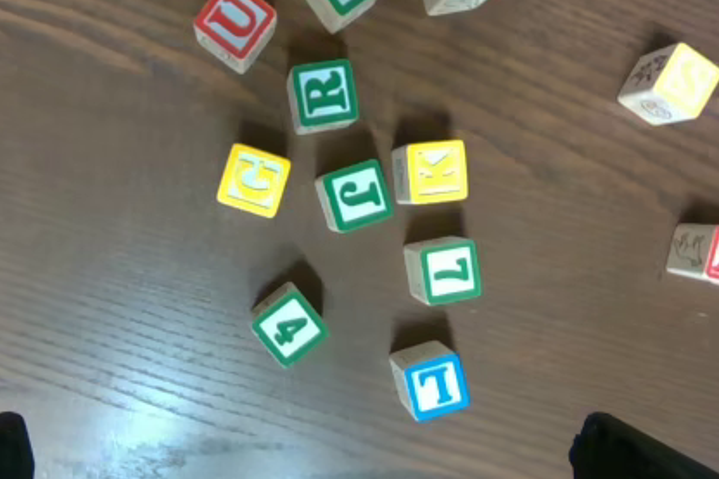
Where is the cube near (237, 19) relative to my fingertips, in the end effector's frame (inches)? left: 1.1 in, up: 2.1 in and forward: 8.6 in
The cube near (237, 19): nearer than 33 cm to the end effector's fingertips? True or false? true
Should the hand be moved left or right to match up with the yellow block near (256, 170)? left
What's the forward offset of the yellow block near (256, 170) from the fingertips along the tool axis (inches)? 7.6 in
